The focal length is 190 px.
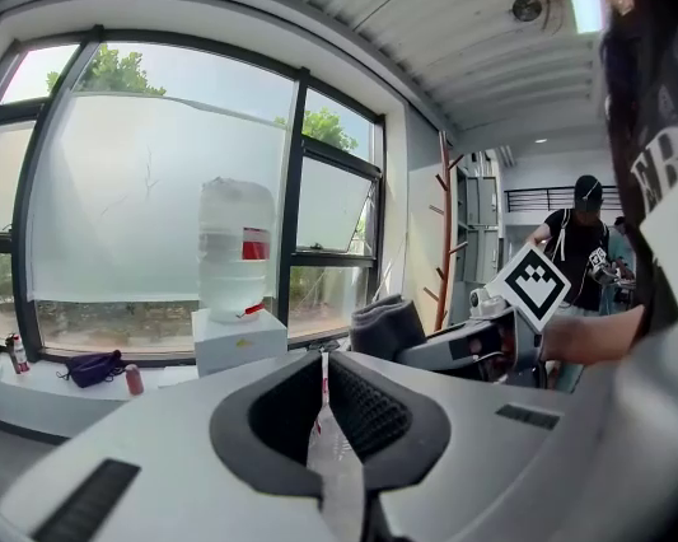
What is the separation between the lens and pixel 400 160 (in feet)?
5.039

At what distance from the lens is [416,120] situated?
156.7 centimetres

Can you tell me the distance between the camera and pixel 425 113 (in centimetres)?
160.6

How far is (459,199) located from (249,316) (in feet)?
5.483

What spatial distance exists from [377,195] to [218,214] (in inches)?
59.11

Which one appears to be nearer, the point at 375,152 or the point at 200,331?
the point at 200,331

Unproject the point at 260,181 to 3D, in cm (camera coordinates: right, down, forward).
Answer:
(-51.2, -58.5, 111.2)

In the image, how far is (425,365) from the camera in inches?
7.02

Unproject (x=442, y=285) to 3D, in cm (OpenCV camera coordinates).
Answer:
(45.8, 6.9, 81.2)

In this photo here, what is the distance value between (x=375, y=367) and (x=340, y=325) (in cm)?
172.8

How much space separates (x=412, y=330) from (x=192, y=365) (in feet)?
4.212

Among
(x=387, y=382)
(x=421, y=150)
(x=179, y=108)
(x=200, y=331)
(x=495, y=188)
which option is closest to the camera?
(x=387, y=382)

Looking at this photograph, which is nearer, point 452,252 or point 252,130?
point 452,252

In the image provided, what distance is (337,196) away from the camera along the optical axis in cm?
148.5

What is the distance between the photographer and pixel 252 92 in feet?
3.094

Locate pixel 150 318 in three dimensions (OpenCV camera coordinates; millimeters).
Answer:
(-1109, 311, 839)

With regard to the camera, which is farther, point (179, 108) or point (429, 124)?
point (429, 124)

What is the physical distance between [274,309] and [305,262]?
39.4 cm

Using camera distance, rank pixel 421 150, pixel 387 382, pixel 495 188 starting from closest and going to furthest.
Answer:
pixel 387 382
pixel 495 188
pixel 421 150

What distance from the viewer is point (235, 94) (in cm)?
88.6

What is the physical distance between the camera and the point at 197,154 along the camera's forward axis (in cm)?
85.1

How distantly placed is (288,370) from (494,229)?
5.629ft

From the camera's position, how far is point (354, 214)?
5.325 feet
